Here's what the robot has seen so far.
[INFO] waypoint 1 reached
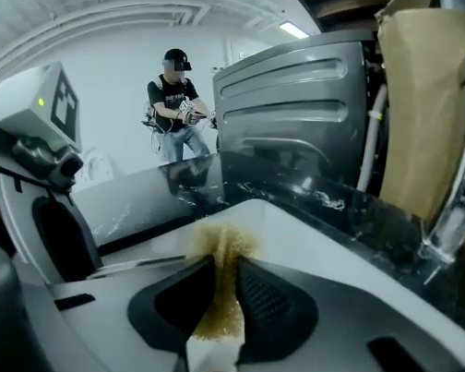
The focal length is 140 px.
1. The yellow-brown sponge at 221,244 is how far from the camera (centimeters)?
about 10.3 centimetres
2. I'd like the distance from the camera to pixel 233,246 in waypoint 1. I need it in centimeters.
about 10.3 centimetres
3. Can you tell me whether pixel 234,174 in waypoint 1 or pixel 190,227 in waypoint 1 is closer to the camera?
pixel 190,227 in waypoint 1
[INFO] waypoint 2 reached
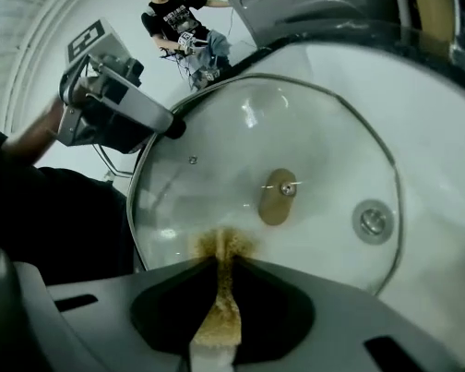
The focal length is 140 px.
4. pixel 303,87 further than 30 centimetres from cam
no
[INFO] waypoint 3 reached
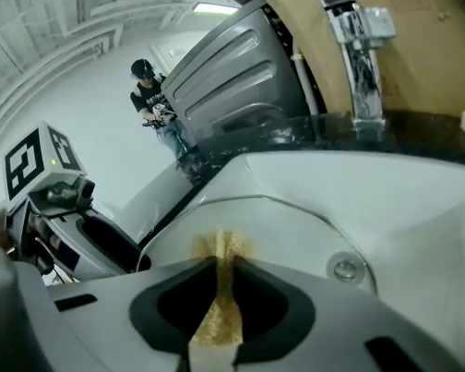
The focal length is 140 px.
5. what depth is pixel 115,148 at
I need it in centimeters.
about 146.8 centimetres
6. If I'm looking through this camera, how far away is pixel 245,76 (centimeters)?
about 34.9 centimetres
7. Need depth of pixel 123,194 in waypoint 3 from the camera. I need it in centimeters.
about 159.9 centimetres
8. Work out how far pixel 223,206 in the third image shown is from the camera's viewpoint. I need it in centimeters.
about 25.1 centimetres
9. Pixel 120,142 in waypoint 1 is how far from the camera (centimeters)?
about 145.6 centimetres
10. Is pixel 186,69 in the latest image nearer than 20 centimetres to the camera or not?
no
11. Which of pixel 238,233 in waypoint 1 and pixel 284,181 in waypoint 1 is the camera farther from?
pixel 284,181 in waypoint 1
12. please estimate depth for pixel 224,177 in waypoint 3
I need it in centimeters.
about 26.0 centimetres
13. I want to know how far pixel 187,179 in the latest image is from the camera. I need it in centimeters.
about 26.4 centimetres
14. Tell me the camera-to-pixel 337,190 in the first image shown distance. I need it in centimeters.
about 17.0 centimetres
